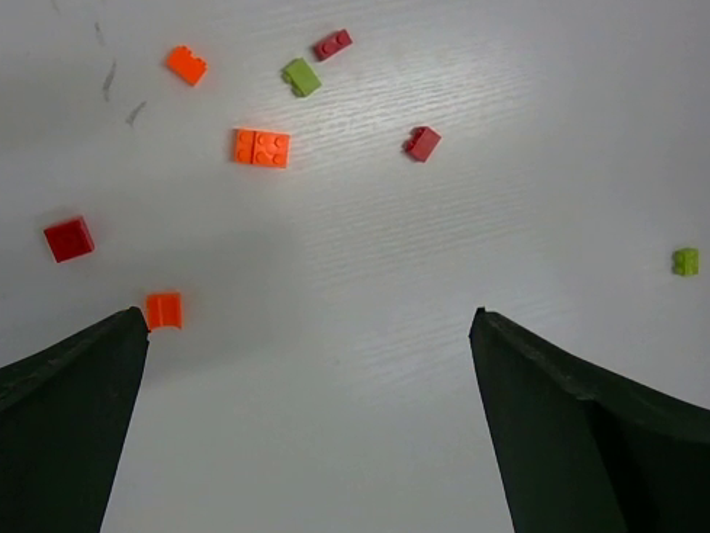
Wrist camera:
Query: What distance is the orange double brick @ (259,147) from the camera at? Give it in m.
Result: 0.260 meters
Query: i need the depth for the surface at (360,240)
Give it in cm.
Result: 29.6 centimeters
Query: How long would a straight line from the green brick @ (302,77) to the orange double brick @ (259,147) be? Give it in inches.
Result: 1.5 inches
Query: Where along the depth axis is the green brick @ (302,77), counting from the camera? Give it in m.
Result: 0.263 meters
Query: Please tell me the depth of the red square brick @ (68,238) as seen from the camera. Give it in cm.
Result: 24.9 centimeters
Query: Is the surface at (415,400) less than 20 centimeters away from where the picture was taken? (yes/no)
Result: No
